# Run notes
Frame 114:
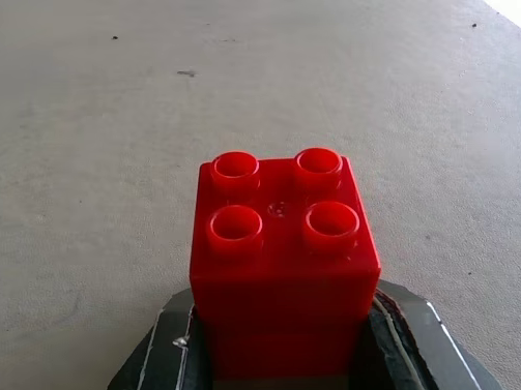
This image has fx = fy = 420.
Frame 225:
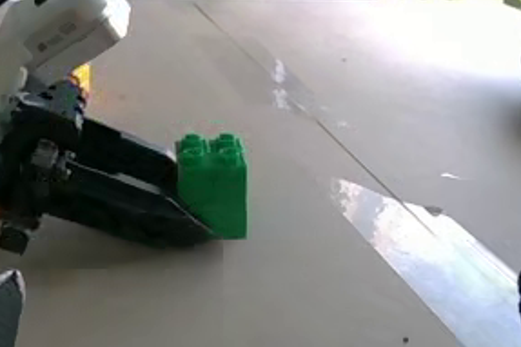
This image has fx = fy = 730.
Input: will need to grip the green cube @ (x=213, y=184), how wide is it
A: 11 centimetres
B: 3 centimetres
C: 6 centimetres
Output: B
